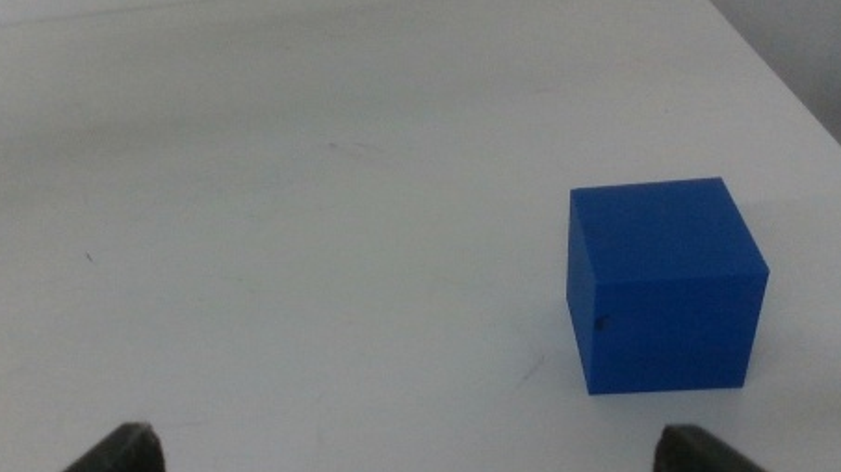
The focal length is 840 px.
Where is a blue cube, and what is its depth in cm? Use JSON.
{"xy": [667, 285], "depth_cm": 25.5}
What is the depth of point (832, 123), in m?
0.638
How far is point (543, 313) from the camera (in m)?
0.321
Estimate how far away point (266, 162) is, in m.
0.429
